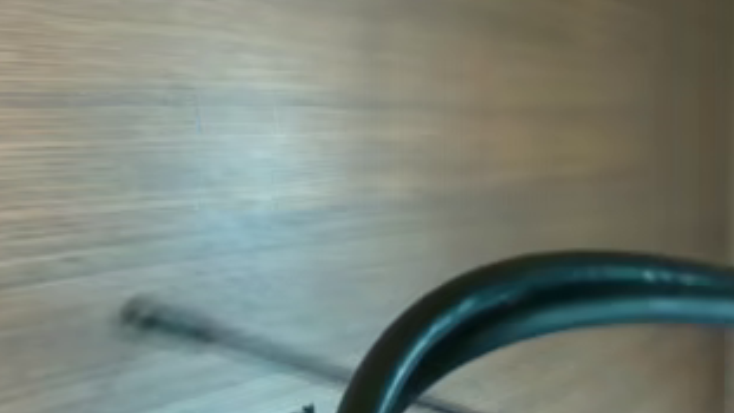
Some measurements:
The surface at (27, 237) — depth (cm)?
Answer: 28.8 centimetres
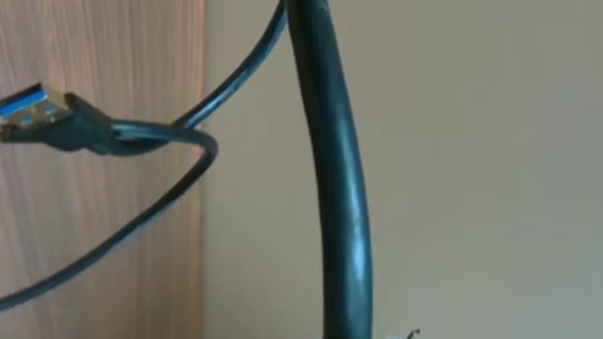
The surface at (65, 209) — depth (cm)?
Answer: 54.8 centimetres
